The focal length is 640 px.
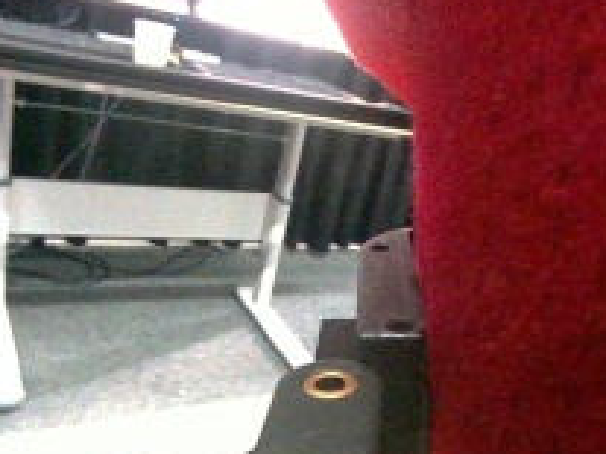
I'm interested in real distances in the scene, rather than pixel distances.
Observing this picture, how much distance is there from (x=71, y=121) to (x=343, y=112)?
2.709 ft

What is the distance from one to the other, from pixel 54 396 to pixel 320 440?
144.5 cm

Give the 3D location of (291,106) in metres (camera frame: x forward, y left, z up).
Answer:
(1.190, 0.017, 0.219)

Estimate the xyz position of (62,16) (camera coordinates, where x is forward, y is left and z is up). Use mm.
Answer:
(1499, 526, 466)

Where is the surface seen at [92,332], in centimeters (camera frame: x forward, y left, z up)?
(163.2, 51.9, -26.5)

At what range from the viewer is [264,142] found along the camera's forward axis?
1969 mm

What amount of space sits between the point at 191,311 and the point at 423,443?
1794 mm

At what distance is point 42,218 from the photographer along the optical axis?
157.6 centimetres

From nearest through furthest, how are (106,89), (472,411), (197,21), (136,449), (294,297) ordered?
1. (472,411)
2. (136,449)
3. (106,89)
4. (197,21)
5. (294,297)

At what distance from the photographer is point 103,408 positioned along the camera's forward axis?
136.8 centimetres

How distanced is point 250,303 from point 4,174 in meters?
0.752

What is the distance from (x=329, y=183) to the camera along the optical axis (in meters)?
2.330

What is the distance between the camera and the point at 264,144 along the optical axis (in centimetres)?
197.2

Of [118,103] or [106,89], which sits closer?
[106,89]

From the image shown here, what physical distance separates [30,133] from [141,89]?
2.539 ft

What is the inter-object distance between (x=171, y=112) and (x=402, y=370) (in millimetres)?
1798

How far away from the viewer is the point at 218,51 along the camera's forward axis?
166.2 centimetres

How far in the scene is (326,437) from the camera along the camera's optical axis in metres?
0.065

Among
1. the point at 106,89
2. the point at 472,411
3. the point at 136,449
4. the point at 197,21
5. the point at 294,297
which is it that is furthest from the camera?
the point at 294,297

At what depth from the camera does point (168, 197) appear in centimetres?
169.0

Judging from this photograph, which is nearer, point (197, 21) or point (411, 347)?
point (411, 347)

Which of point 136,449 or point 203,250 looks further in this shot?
point 203,250

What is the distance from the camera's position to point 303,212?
92.26 inches
